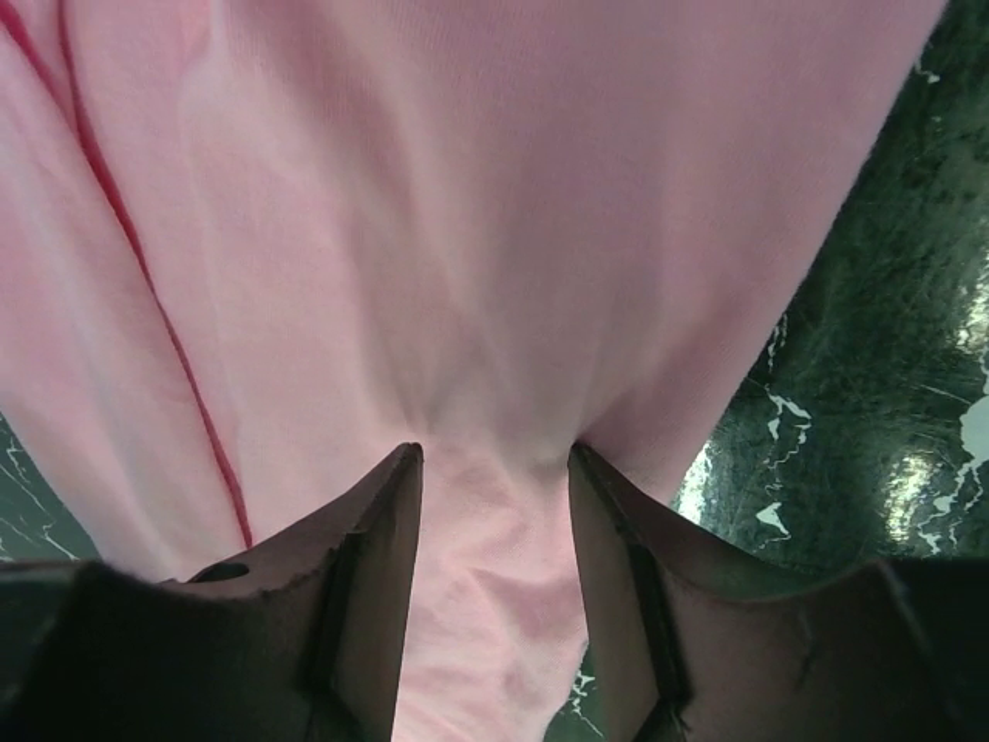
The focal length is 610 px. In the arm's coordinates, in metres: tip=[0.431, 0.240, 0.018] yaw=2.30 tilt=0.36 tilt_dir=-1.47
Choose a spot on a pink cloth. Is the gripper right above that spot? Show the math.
Pink cloth: pixel (314, 235)
Spot straight below the gripper: (493, 455)
Gap right in the image ≈ -0.038 m
Gap up in the image ≈ 0.054 m
Image right, in the arm's axes = (cos(yaw), sin(yaw)) = (cos(2.30), sin(2.30)) = (-0.666, 0.746)
Image up, in the arm's axes = (-sin(yaw), cos(yaw)) = (-0.746, -0.666)
Move = gap right × image right + gap up × image up = -0.038 × (-0.666, 0.746) + 0.054 × (-0.746, -0.666) = (-0.015, -0.064) m
Goal = tip + move = (0.431, 0.240) + (-0.015, -0.064) = (0.416, 0.176) m
Distance to move = √((-0.015)² + (-0.064)²) = 0.066 m
Lined up (within 0.02 m)? 0.066 ≥ 0.02, so no
